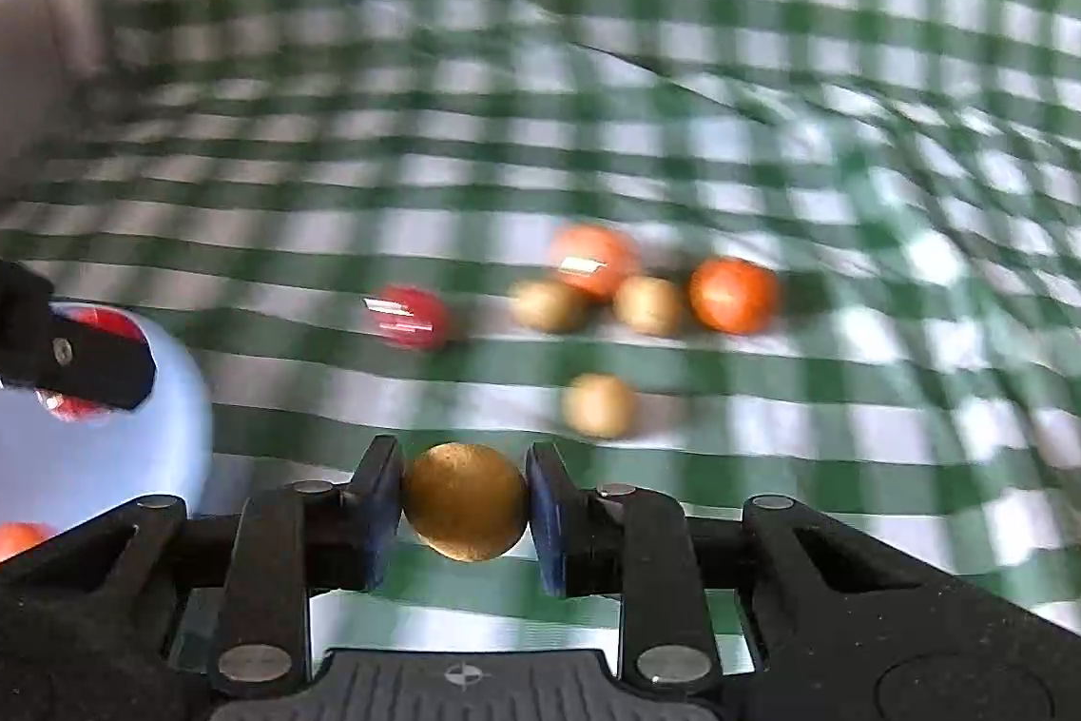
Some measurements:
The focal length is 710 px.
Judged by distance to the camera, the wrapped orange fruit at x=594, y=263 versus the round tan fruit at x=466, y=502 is farther.
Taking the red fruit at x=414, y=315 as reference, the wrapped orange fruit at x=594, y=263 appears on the right side in the photo.
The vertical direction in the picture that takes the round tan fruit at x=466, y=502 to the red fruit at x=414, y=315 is up.
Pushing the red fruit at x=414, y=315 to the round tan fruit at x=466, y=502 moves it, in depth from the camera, closer
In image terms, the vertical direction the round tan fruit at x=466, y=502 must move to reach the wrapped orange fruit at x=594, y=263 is up.
